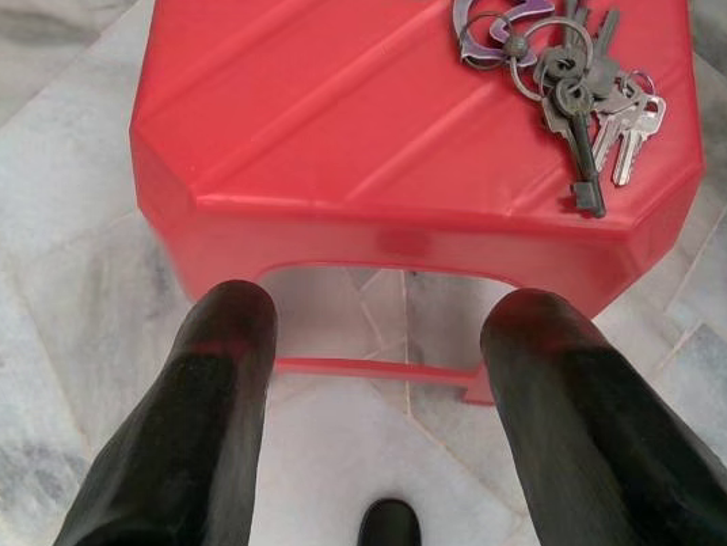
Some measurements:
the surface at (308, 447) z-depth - 61.9 centimetres
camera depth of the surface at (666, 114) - 24.3 centimetres
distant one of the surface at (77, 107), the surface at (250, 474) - The surface at (77, 107)
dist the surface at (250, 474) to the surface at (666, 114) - 24.3 centimetres
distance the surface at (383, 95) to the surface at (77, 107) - 66.7 centimetres
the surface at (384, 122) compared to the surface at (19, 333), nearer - The surface at (384, 122)
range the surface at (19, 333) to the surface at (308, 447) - 38.1 centimetres
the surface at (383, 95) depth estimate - 24.3 centimetres
